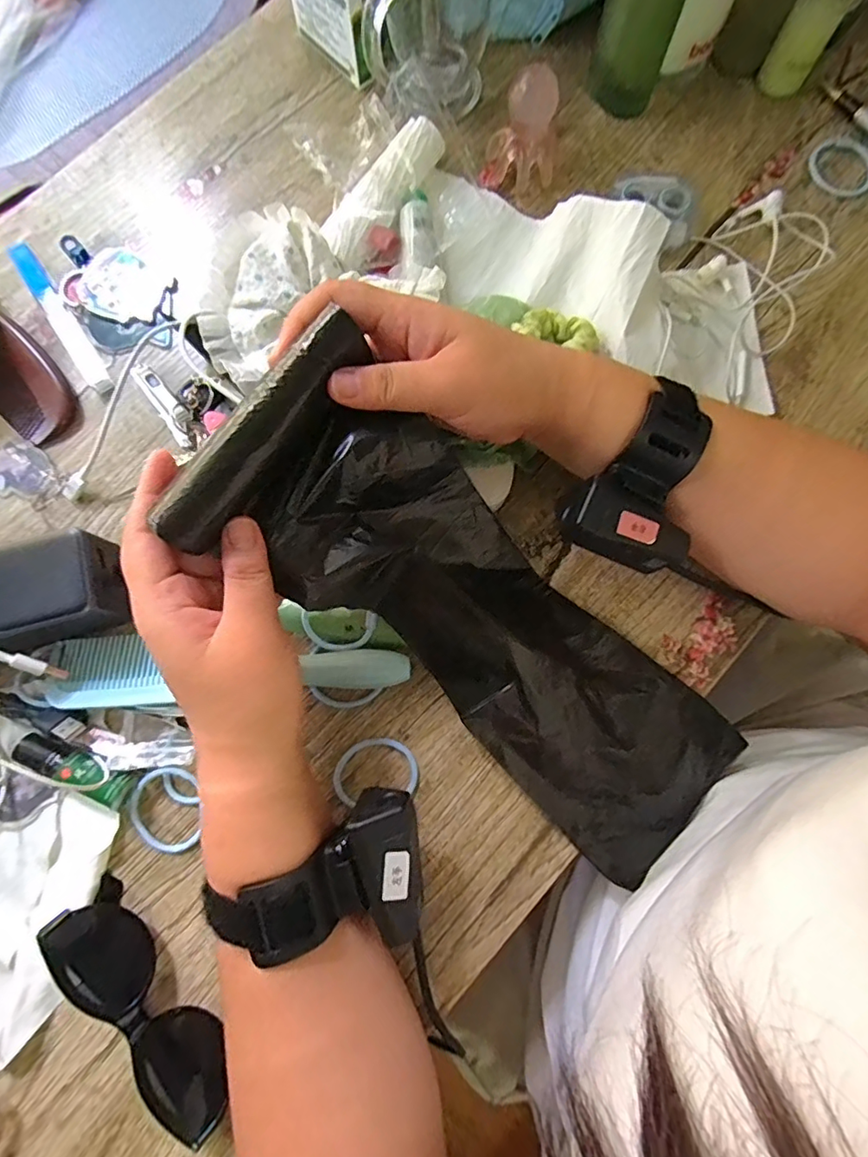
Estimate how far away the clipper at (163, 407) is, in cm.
36.3
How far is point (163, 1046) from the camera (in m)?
0.277
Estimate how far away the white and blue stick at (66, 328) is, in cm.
37.7
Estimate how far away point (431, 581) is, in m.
0.276
